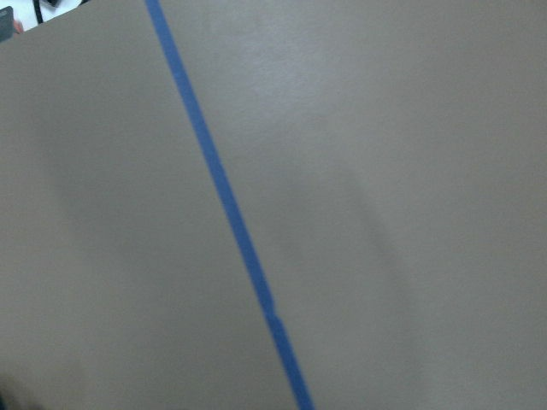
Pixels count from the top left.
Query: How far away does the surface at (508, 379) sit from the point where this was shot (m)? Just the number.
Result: 0.252
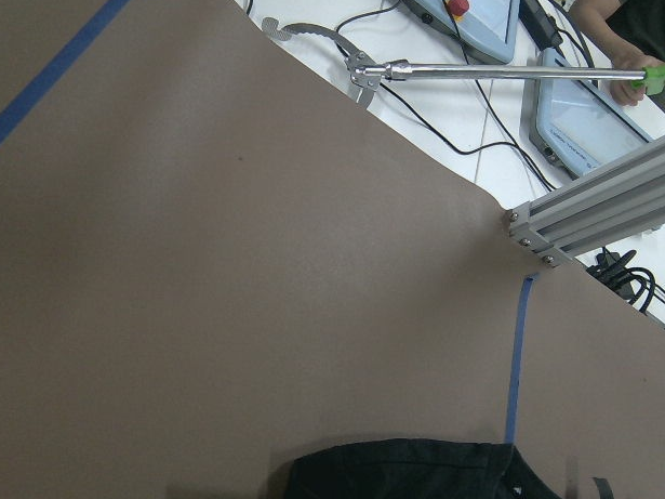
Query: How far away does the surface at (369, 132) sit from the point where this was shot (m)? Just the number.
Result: 0.423
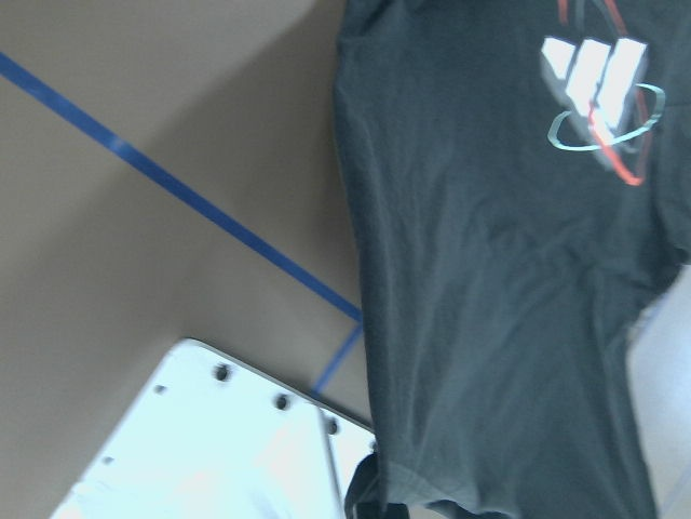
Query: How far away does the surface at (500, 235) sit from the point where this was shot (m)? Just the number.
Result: 0.461
